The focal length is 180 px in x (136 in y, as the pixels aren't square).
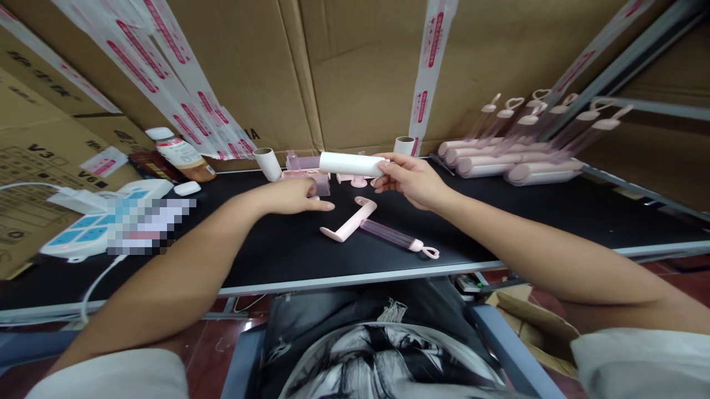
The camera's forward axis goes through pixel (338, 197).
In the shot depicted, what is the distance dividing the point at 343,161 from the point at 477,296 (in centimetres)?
111.9

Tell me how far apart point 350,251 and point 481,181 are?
1.264 ft

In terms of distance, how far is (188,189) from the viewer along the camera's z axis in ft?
1.375

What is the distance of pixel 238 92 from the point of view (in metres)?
0.345

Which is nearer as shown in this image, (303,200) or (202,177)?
(303,200)

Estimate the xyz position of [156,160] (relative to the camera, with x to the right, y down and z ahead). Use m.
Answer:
(-0.449, -0.122, 0.432)

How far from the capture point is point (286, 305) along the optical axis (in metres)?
0.416

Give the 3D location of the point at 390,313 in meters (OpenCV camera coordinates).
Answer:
(0.110, 0.327, 0.379)

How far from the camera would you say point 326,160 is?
10.59 inches

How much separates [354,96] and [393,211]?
33.1 cm

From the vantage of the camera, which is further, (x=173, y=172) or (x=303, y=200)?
(x=173, y=172)

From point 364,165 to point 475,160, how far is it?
0.297 meters

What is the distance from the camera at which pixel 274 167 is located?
415 millimetres

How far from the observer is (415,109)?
40.7 centimetres

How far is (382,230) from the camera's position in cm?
29.2

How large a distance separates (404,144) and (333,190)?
217 mm

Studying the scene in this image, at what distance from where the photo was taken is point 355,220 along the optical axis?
0.988ft

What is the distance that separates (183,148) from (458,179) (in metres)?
0.639

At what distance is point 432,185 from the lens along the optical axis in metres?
0.237

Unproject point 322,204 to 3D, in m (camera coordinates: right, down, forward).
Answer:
(-0.029, 0.014, 0.298)
